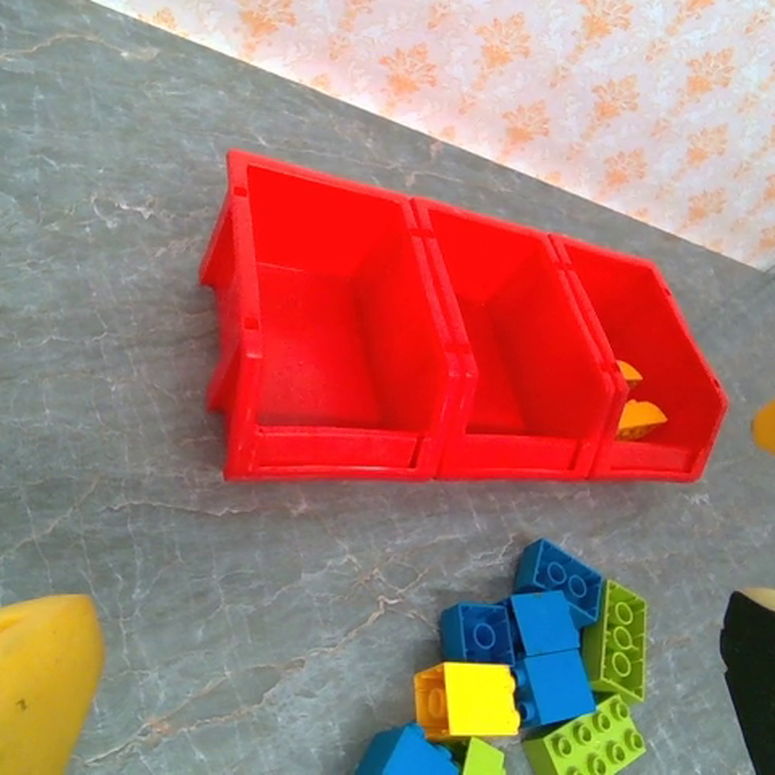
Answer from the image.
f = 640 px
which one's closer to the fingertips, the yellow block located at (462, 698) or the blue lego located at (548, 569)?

the yellow block

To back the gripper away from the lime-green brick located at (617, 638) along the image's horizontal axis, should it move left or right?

left

